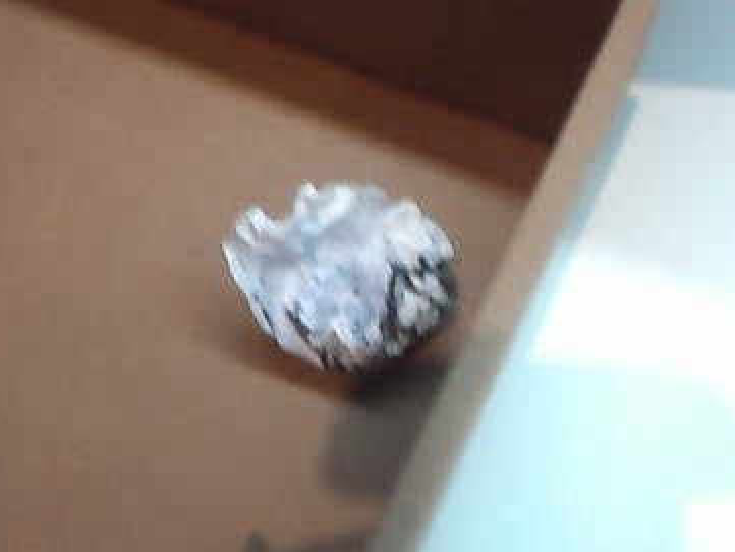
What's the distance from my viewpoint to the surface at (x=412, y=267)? Approx. 0.184 m.
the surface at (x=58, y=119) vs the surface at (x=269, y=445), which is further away The surface at (x=58, y=119).
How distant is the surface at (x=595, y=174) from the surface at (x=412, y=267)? Approx. 0.058 m.
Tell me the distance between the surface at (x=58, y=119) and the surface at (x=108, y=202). Approx. 0.027 m.
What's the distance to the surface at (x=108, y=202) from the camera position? Approx. 0.219 m.
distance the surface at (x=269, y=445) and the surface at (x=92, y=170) Approx. 0.080 m.
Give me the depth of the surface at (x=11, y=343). Approx. 0.207 m.
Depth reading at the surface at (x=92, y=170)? Approx. 0.222 m.
